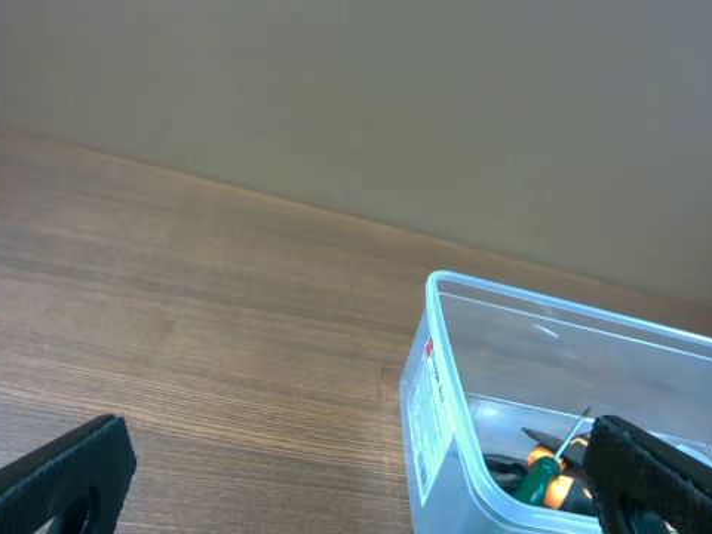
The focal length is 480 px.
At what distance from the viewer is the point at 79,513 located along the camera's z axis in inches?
3.25

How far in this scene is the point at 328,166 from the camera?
59.7 cm

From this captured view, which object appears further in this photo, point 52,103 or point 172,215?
point 52,103

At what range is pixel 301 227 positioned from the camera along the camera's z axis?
553mm

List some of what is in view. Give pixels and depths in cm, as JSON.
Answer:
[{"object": "green-handled screwdriver", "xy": [539, 478], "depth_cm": 29.8}]

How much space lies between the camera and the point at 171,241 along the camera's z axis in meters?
0.455

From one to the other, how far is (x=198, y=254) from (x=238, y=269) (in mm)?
41

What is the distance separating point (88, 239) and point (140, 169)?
174mm

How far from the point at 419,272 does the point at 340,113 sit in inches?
8.18

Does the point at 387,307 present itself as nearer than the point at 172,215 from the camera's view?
Yes

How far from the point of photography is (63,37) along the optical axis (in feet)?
1.717

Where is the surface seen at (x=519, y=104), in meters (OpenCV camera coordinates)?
(0.193, -0.191, 0.562)

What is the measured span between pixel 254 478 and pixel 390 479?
0.083m

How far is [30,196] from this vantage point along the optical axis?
0.453 meters

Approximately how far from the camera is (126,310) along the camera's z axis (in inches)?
14.06

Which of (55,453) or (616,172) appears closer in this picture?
(55,453)

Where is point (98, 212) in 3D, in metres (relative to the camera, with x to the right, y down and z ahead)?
(-0.245, -0.052, 0.460)

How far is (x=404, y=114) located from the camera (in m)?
0.567
